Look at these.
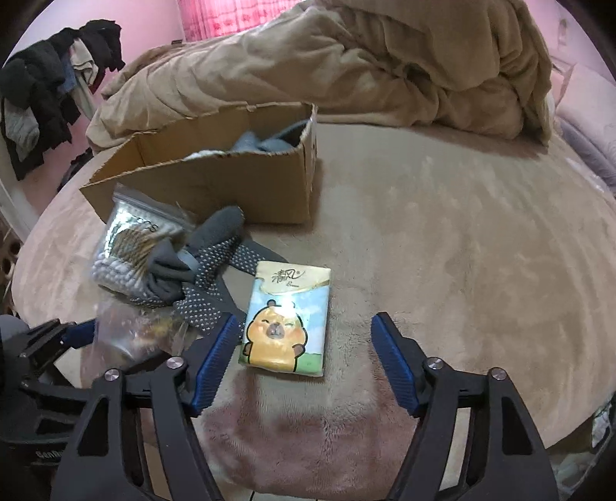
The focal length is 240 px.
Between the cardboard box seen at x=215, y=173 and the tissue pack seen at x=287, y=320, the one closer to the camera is the tissue pack.
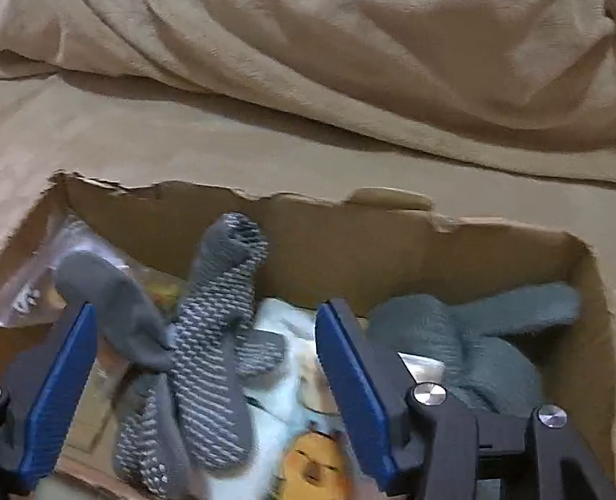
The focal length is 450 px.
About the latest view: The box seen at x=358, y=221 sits 17.8 cm from the camera.
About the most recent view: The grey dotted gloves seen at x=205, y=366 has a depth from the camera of 15.7 cm.
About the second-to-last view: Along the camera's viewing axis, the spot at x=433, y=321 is 13.7 cm out.
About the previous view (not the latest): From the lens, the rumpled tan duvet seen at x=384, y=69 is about 30.3 cm away.
